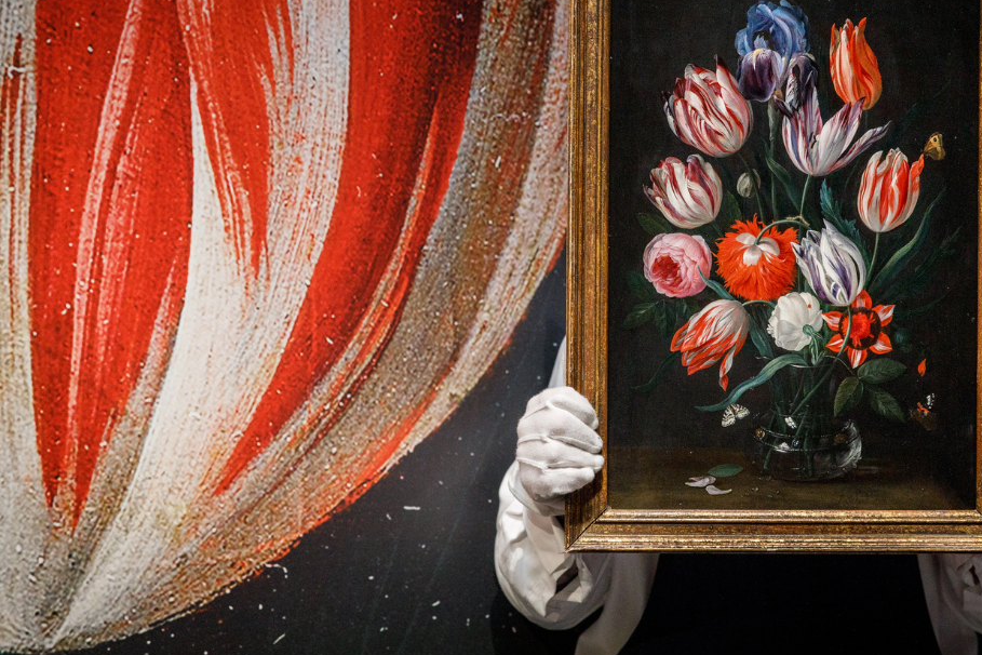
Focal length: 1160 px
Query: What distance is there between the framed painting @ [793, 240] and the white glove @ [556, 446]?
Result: 0.238 metres.
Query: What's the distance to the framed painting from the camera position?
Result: 0.877 metres.
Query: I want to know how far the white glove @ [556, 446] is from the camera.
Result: 0.870 metres.
